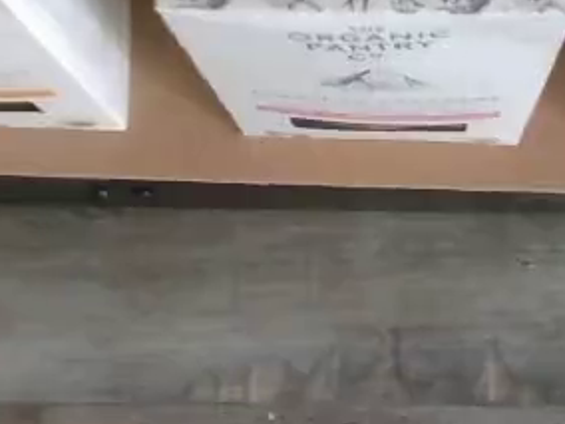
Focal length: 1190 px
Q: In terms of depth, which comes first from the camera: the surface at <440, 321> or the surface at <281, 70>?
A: the surface at <281, 70>
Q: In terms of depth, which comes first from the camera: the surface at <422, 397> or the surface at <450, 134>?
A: the surface at <450, 134>
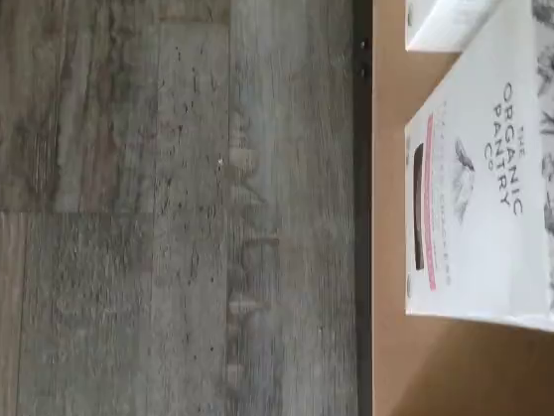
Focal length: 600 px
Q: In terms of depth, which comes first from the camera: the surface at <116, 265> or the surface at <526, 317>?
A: the surface at <526, 317>
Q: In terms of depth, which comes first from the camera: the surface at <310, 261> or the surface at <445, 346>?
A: the surface at <445, 346>
